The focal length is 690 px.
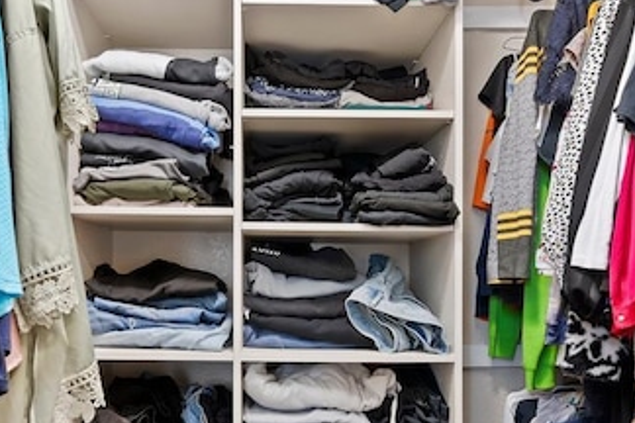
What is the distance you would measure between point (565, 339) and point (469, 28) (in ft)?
3.01

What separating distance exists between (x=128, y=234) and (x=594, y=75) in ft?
3.89

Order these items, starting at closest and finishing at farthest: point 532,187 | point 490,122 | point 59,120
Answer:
1. point 59,120
2. point 532,187
3. point 490,122

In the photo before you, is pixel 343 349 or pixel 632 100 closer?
pixel 632 100

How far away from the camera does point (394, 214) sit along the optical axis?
153 centimetres

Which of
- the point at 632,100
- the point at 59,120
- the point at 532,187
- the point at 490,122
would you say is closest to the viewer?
the point at 59,120

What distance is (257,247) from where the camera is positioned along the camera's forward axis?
5.44 ft

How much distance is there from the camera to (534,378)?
154 cm

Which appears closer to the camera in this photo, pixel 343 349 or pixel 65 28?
pixel 65 28

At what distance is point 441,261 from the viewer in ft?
5.35

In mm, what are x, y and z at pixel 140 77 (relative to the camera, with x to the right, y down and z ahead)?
(-413, -308, 1618)

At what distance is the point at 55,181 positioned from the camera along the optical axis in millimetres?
820

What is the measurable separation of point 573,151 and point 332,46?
694 mm

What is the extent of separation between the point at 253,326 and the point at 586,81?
848 mm

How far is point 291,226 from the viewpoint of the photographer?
1.53 metres

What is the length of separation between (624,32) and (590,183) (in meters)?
0.28

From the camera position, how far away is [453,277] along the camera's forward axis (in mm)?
1551

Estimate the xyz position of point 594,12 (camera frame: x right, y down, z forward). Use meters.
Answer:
(0.55, -0.39, 1.47)

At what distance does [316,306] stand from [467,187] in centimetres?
60

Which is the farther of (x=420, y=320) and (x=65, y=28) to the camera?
(x=420, y=320)

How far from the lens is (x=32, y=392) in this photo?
890 mm

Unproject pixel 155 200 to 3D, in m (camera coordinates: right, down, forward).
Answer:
(-0.37, -0.02, 1.55)

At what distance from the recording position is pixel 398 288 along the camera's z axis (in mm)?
1667
